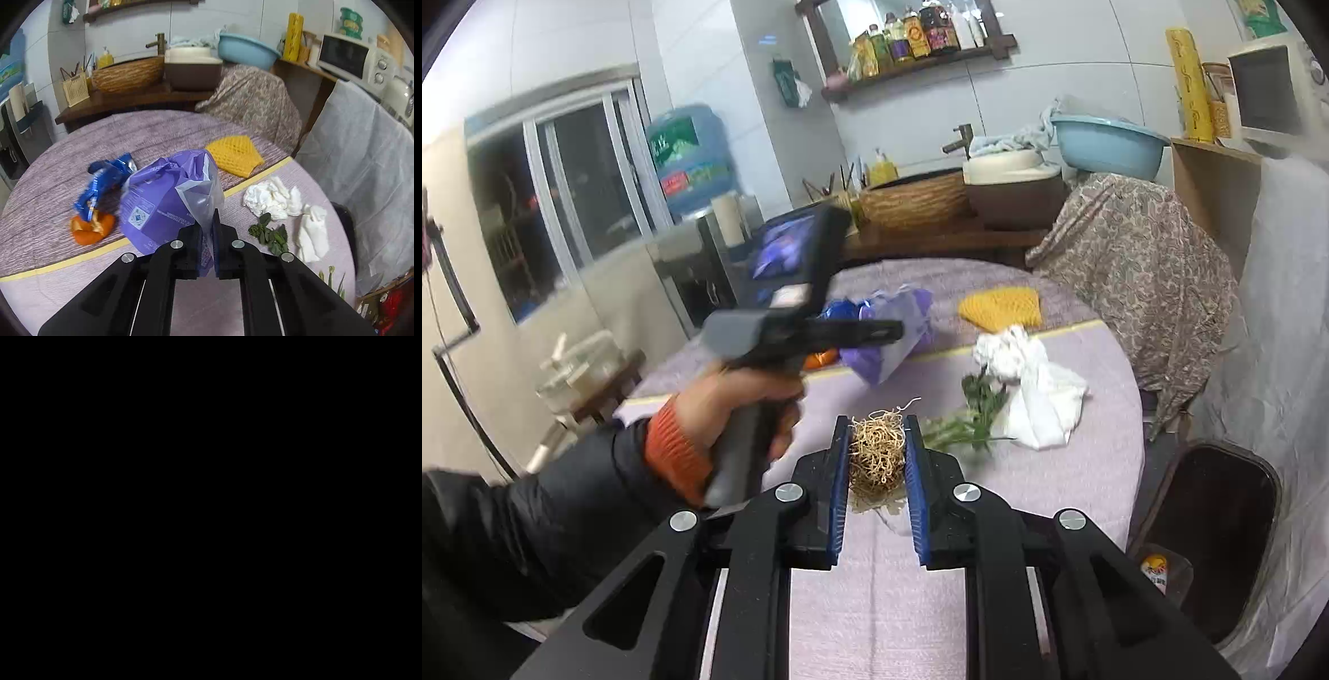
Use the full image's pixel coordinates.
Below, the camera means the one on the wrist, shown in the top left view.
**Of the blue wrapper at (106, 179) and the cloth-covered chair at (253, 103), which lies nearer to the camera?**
blue wrapper

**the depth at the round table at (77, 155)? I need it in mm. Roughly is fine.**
276

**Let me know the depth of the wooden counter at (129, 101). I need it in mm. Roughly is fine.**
543

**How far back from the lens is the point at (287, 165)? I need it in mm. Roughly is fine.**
295

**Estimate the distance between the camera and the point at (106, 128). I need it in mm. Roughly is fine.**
352

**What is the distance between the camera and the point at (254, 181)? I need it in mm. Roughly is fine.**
260

